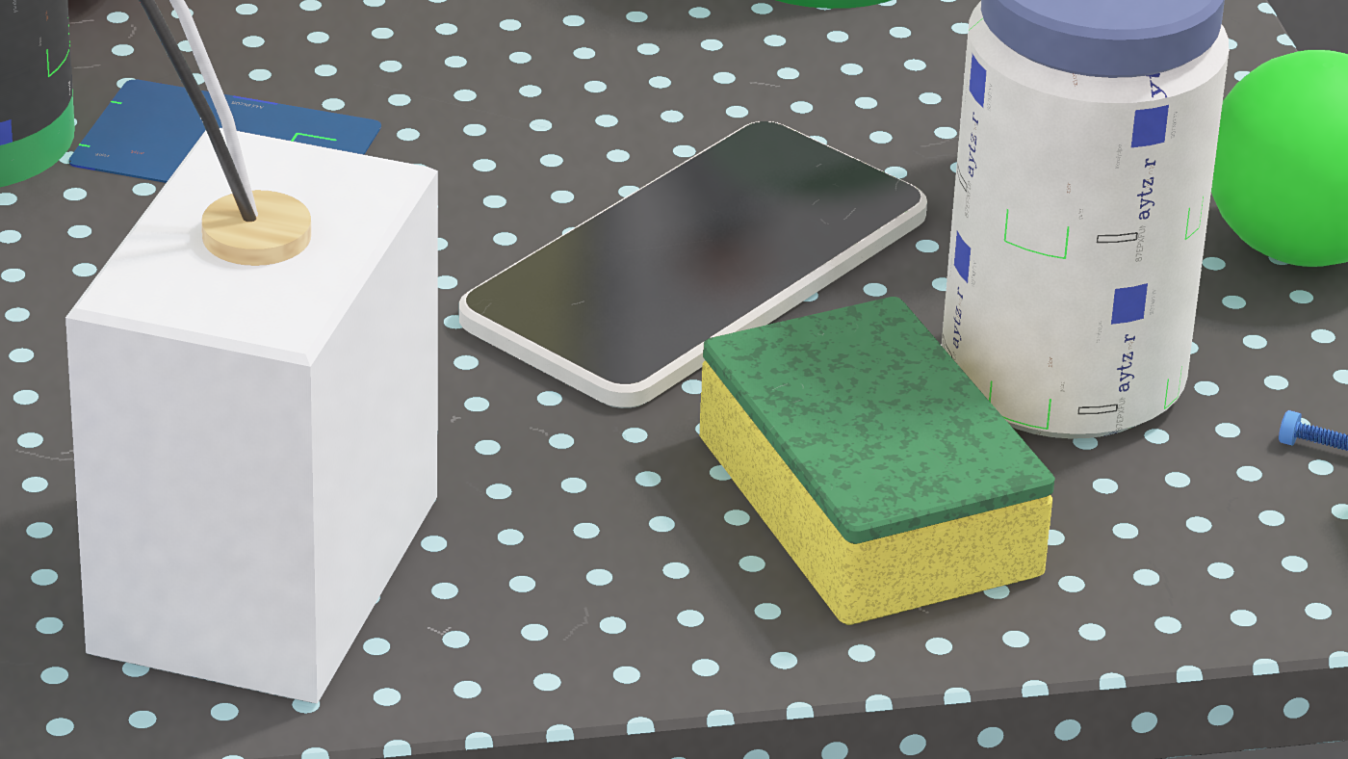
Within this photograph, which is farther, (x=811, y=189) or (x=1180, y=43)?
(x=811, y=189)

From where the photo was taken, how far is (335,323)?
1036 mm

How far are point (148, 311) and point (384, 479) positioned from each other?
0.097m

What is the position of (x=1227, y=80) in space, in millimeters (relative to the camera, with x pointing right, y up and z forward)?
(180, 98, 1361)

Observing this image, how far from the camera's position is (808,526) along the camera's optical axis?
112.5cm

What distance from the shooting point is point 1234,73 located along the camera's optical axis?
53.73 inches

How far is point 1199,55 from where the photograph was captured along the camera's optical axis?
1130 millimetres

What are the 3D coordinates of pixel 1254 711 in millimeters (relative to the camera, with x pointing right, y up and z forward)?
(156, -89, 1119)

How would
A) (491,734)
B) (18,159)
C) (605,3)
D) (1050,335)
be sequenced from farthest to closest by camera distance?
1. (605,3)
2. (18,159)
3. (1050,335)
4. (491,734)

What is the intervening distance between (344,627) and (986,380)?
8.23 inches

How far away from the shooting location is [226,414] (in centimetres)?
103.8

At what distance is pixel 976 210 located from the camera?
116.4 cm

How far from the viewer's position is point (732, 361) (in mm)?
1160

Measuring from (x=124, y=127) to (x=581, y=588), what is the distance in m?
0.272

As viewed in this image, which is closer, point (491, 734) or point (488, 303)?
point (491, 734)

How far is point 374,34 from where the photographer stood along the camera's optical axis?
136.7 centimetres

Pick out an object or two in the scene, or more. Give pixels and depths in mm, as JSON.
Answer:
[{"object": "sponge", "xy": [874, 459], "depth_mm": 1124}]

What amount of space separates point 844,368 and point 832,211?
12.4cm
